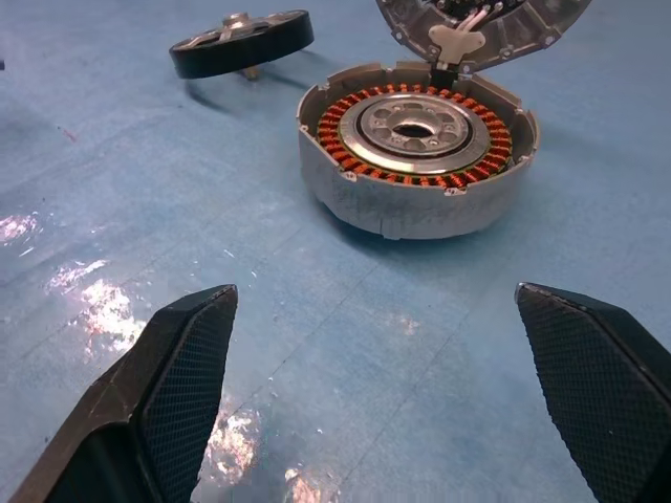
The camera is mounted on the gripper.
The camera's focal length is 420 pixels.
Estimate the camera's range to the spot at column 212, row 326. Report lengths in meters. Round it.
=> roughly 0.09 m
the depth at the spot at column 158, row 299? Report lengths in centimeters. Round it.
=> roughly 17 cm
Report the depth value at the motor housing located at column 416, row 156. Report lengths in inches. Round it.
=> roughly 7 in
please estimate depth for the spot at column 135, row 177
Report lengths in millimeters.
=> roughly 217 mm
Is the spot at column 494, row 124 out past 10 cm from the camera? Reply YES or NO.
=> YES
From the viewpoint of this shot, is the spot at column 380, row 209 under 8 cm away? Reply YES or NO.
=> NO
